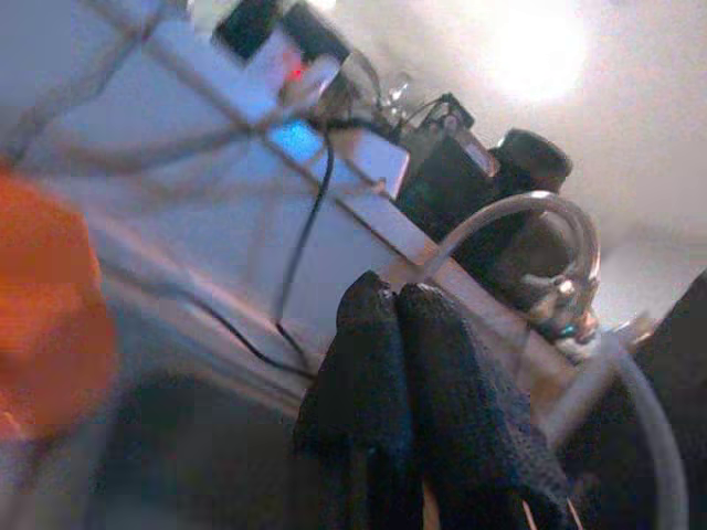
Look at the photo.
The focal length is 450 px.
Input: Pick the farther one: the spot at pixel (560, 315) or the spot at pixel (357, 129). Format: JSON
Output: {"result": "spot at pixel (357, 129)"}
Input: How far off is the spot at pixel (287, 73) from whoever took this picture (millimetres)? Format: JSON
Output: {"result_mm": 456}
Input: What's the range from the camera to the spot at pixel (282, 17) (millimetres)? Format: JSON
Output: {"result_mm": 460}
